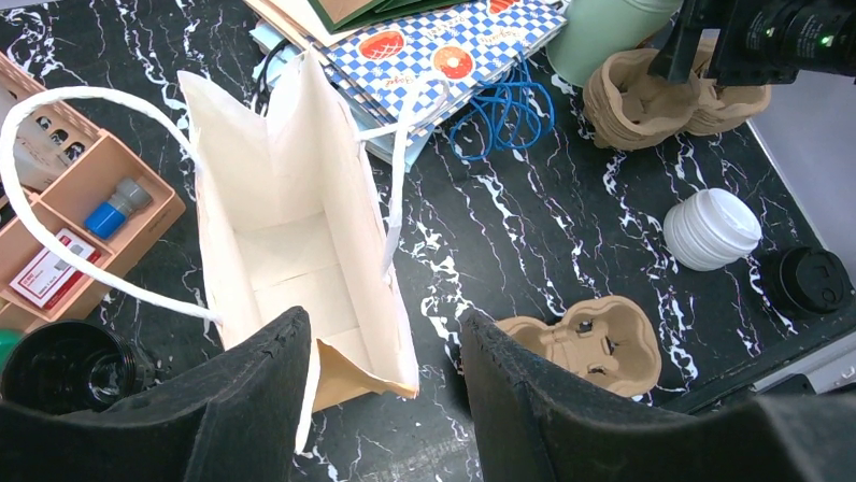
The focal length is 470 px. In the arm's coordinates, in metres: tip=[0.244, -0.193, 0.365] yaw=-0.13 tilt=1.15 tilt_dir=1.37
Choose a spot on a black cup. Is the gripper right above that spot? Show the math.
Black cup: pixel (68, 366)
Where the gripper would land: (335, 369)
Offset right in the image ~ -0.232 m
Offset up in the image ~ -0.004 m
Image right, in the arm's axes = (cos(yaw), sin(yaw)) = (cos(-0.13), sin(-0.13)) = (0.992, -0.130)
Image up, in the arm's axes = (-sin(yaw), cos(yaw)) = (0.130, 0.992)
Move = offset right * image right + offset up * image up = -0.232 * (0.992, -0.130) + (-0.004) * (0.130, 0.992) = (-0.231, 0.026) m
New position = tip + move = (0.244, -0.193) + (-0.231, 0.026) = (0.013, -0.167) m
Length of the move = sqrt((-0.231)**2 + 0.026**2) = 0.232 m
Lined up (within 0.02 m)? 0.232 >= 0.02, so no
